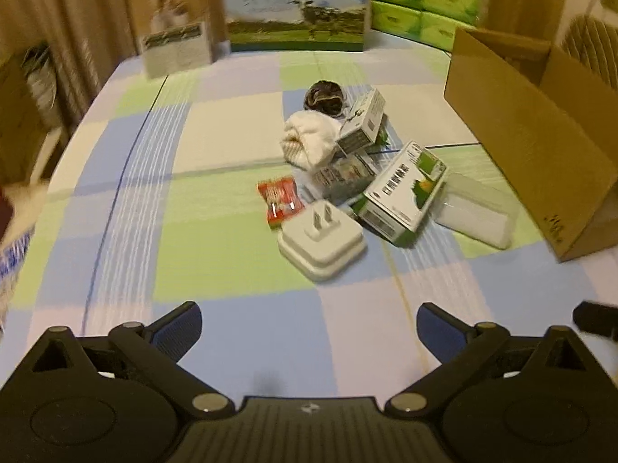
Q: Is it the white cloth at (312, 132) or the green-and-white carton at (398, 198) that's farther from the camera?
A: the white cloth
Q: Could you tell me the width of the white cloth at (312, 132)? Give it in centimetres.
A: 6.0 cm
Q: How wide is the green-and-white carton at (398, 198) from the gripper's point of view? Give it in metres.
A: 0.057 m
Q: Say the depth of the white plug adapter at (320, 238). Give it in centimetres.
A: 28.3 cm
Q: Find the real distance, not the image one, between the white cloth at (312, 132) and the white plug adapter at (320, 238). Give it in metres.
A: 0.141 m
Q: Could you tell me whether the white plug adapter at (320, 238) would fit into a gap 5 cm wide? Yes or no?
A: no
